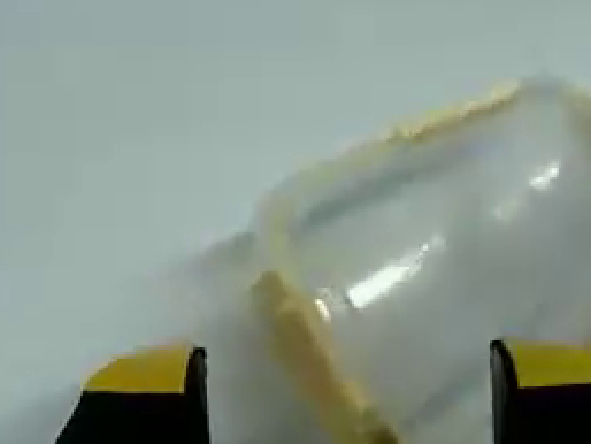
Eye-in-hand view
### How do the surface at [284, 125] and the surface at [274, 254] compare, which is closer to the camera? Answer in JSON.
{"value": "surface at [274, 254]"}

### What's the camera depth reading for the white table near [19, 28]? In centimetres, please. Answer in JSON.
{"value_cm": 21.1}

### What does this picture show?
A blurry close-up shows a clear, shiny object with a yellowish edge on a pale surface, with two black and yellow gripper fingers at the bottom.

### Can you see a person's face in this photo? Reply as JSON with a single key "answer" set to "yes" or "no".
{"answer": "no"}

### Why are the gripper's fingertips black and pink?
The gripper's fingertips are black and yellow, not black and pink.

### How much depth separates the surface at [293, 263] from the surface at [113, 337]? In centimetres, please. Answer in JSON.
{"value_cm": 3.7}

